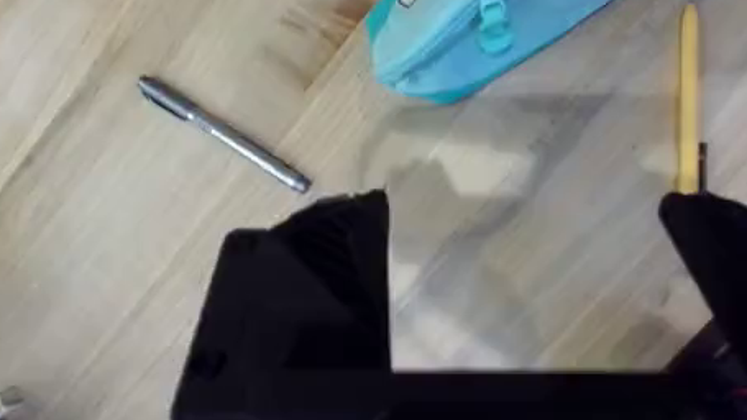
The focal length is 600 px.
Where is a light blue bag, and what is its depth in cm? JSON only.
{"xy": [463, 18], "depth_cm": 30.9}
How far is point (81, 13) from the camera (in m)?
0.43
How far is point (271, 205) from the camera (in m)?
0.41
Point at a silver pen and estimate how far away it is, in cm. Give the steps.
Pixel: (160, 92)
Endpoints: (139, 80), (309, 186)
Apparent size = √((309 - 139)² + (186 - 80)²) = 200 px
Physical size ≈ 14.3 cm
Distance = focal length × physical size / apparent size = 600 × 14.3 / 200 = 42.9 cm
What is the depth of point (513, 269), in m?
0.38
